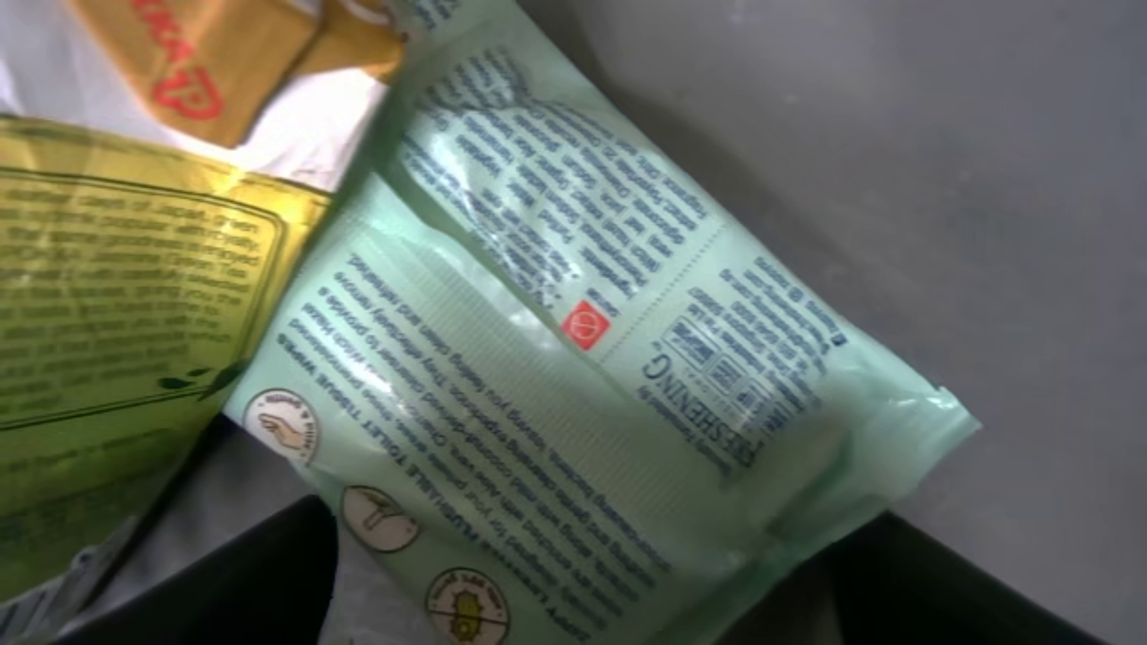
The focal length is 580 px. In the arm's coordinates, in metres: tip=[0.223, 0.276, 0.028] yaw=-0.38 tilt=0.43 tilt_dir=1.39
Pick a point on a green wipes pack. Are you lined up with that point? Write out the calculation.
Green wipes pack: pixel (590, 393)
Spot straight below the gripper: (570, 531)
Gap right in the image ≈ 0.004 m
Gap up in the image ≈ 0.024 m
Image right, in the arm's axes = (cos(yaw), sin(yaw)) = (cos(-0.38), sin(-0.38)) = (0.929, -0.371)
Image up, in the arm's axes = (-sin(yaw), cos(yaw)) = (0.371, 0.929)
Move = gap right · image right + gap up · image up = 0.004 · (0.929, -0.371) + 0.024 · (0.371, 0.929) = (0.013, 0.021) m
Target = tip + move = (0.223, 0.276) + (0.013, 0.021) = (0.236, 0.297) m
Distance to move = √(0.013² + 0.021²) = 0.025 m
Lined up (within 0.02 m)? 0.025 ≥ 0.02, so no
